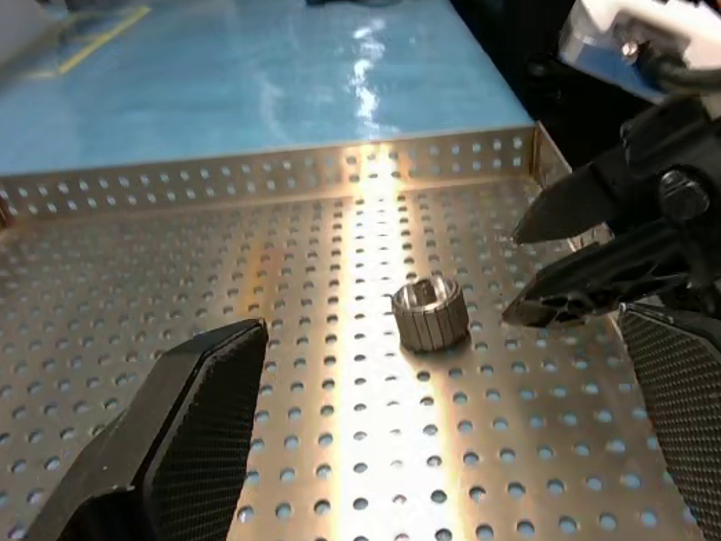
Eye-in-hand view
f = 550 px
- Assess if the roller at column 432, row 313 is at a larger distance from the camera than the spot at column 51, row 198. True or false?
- False
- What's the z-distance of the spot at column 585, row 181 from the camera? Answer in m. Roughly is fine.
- I'd say 0.24 m.
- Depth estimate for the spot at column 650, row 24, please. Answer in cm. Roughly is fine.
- The camera is 16 cm from the spot at column 650, row 24.
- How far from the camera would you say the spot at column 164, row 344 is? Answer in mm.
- Approximately 279 mm.
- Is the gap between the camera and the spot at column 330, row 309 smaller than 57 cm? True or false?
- True
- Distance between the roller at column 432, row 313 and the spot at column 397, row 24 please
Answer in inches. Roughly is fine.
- Looks like 24 in.
